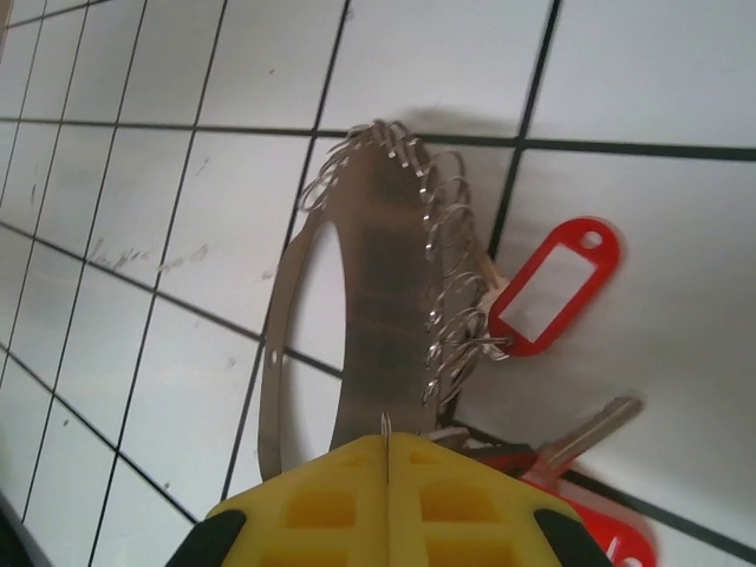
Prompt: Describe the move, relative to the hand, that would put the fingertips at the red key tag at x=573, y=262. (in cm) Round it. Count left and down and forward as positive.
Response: (-6, -1, 7)

